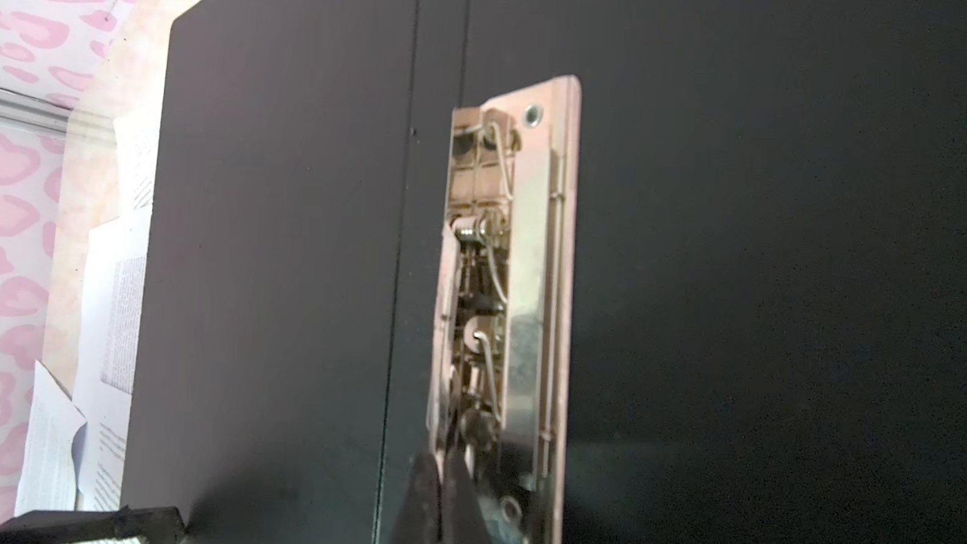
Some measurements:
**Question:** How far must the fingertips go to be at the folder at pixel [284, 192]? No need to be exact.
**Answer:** Something like 5 in.

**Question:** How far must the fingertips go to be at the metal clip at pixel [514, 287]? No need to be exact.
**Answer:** Something like 2 in.

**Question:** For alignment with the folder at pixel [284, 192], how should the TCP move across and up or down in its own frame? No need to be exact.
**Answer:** It's 2 in to the left and 1 in up in the gripper's frame.

